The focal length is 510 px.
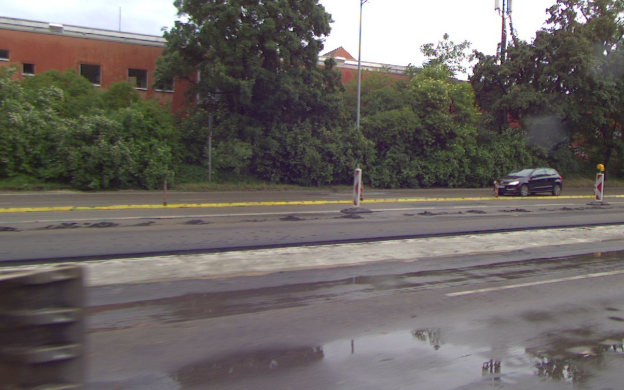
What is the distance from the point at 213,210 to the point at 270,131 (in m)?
11.3

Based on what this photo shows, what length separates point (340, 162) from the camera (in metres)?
26.2

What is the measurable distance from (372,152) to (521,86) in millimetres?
12415

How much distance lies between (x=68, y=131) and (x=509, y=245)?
58.7ft

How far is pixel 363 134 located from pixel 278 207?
12.8m

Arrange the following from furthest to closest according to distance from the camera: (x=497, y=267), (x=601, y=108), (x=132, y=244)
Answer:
(x=601, y=108), (x=132, y=244), (x=497, y=267)

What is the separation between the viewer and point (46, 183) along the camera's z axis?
20.9 m

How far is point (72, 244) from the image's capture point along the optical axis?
8.64 m

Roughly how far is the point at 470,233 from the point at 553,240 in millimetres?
1722

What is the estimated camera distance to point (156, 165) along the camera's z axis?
72.4 feet

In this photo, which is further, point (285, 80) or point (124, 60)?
point (124, 60)

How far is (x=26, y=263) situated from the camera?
24.8 ft

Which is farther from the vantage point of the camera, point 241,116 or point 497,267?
point 241,116

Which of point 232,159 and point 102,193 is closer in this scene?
point 102,193

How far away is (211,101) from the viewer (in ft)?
85.6

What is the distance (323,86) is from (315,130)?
102 inches

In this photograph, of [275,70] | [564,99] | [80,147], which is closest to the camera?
[80,147]

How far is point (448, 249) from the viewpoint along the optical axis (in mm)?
9504

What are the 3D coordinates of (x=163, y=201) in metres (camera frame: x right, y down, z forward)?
(-4.50, 0.18, 15.91)

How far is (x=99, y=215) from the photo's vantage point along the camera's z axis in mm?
12430

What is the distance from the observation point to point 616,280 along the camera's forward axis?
22.3 feet

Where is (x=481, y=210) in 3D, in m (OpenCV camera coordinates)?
(5.19, 0.46, 15.33)

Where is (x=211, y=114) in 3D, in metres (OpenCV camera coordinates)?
(-5.02, -3.86, 25.86)
